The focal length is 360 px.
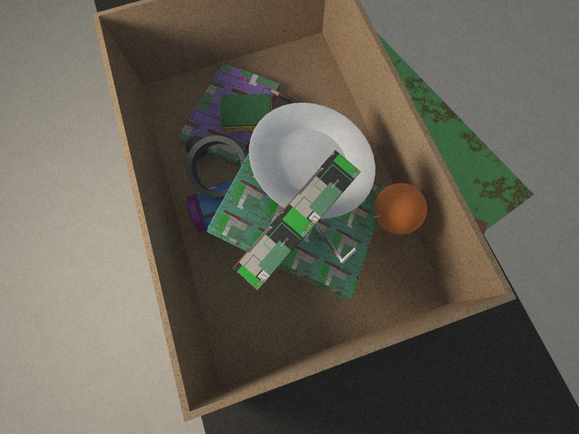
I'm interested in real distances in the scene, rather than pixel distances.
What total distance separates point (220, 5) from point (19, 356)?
1.477 metres

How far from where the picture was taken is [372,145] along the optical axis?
0.664 meters

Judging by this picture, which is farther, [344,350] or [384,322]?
[384,322]

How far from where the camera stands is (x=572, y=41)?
172.2 cm

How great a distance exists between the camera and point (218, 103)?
2.219 feet

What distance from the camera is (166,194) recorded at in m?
0.605

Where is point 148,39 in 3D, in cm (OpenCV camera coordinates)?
(-24.8, -31.1, 62.3)

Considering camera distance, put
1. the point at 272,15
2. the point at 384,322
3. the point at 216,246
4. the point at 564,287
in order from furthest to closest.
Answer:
the point at 564,287, the point at 272,15, the point at 216,246, the point at 384,322

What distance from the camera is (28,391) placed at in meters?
1.318

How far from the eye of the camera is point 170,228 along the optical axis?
0.560 meters

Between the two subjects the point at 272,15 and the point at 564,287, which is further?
the point at 564,287

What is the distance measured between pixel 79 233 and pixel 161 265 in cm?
125.8

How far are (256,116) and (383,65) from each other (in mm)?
227

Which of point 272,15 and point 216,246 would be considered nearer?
point 216,246

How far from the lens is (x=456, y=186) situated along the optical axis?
1.501 ft

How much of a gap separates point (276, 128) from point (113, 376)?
1252 millimetres

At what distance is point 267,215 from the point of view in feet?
1.607

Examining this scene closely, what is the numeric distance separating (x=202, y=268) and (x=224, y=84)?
0.354 metres

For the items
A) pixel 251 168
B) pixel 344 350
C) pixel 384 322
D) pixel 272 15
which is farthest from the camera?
pixel 272 15

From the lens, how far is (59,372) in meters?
1.334

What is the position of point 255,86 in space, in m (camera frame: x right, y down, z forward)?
(-0.065, -0.252, 0.686)

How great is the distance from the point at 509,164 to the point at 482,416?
131.5 centimetres

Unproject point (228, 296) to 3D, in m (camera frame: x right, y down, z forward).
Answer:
(-0.101, 0.131, 0.588)
